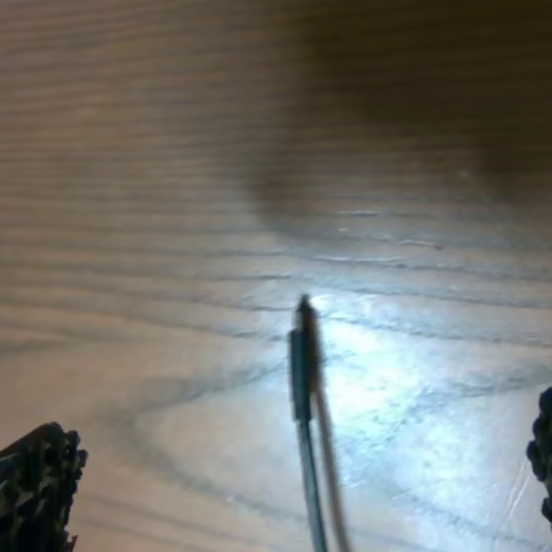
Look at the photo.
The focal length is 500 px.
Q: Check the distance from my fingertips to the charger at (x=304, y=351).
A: Right now, the charger at (x=304, y=351) is 2.9 inches from the gripper tips.
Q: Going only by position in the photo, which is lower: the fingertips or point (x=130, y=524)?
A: In the photo, point (x=130, y=524) appears lower than the fingertips.
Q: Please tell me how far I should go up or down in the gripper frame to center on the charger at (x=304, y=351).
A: The up/down move of the end effector in its own frame that lines it up with the charger at (x=304, y=351) is 0.9 inches down.
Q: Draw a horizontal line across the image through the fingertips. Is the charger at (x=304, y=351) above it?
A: Yes.
